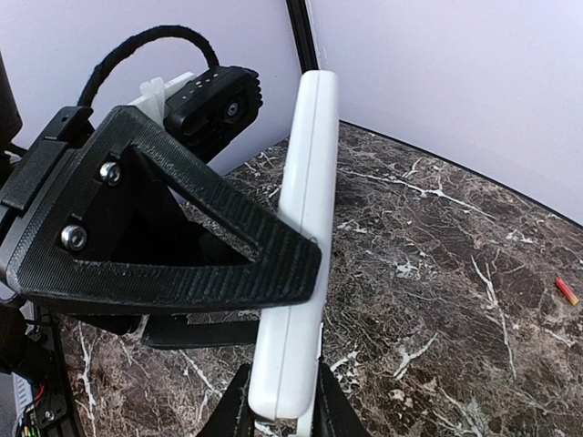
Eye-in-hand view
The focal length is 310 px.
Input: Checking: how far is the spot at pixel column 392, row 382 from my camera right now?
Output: 27.6 centimeters.
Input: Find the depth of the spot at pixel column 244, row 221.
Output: 8.0 centimeters.
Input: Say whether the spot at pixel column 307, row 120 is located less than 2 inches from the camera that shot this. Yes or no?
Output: No.
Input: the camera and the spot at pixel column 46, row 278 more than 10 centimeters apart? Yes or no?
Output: No.
